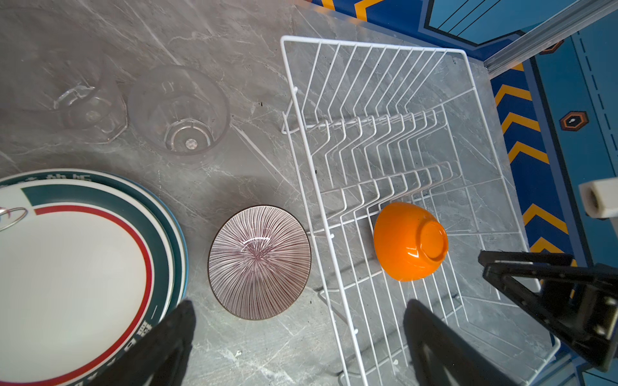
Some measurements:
Sideways adjustment for the dark-ringed plate at <76, 267>?

Something like 21.0 cm left.

Tool tip moves 5 cm along its heading. Still short of the dark-ringed plate at <76, 267> afterwards? Yes or no?

Yes

